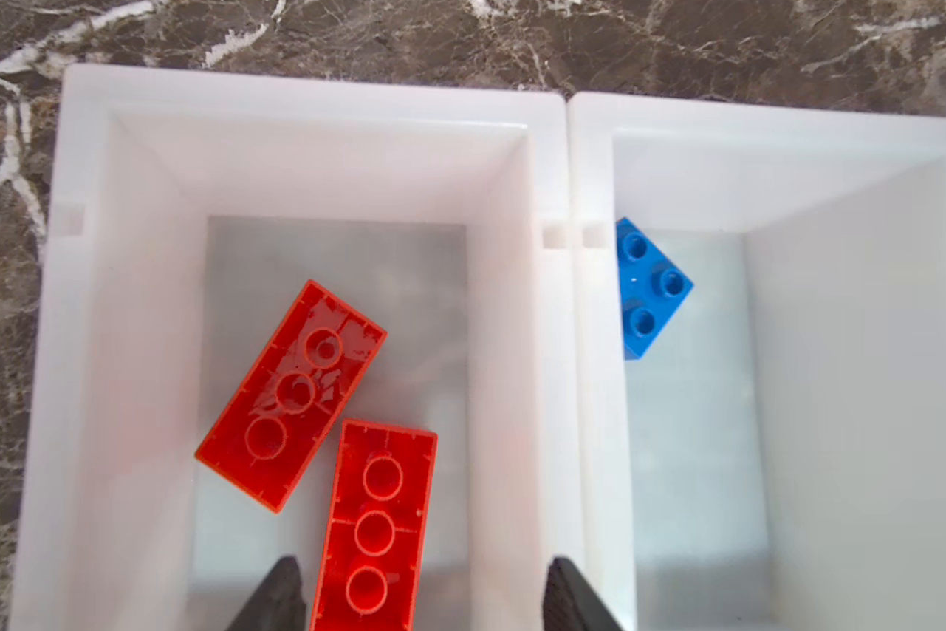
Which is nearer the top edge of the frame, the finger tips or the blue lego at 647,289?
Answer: the blue lego at 647,289
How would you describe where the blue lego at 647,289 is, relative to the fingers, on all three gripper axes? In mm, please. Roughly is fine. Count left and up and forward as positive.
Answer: (-75, +19, +83)
